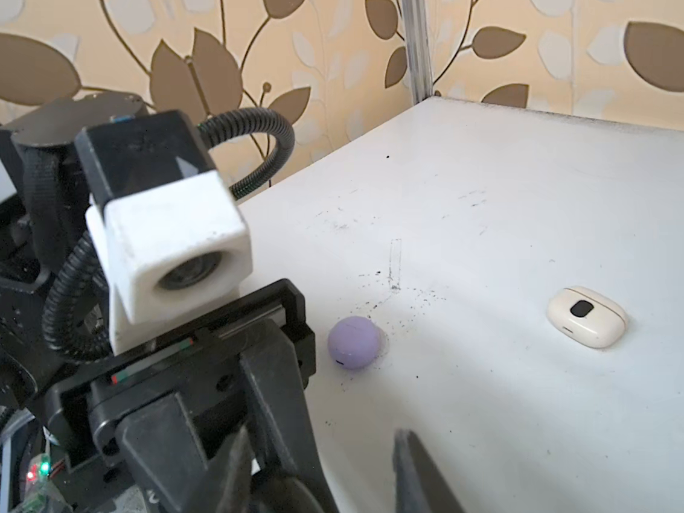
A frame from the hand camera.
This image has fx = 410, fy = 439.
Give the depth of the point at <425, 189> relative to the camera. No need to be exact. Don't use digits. fifty-eight centimetres
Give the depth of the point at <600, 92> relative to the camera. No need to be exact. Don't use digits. sixty-four centimetres
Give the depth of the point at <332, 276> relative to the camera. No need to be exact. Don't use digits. forty-nine centimetres
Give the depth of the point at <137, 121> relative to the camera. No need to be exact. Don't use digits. eleven centimetres
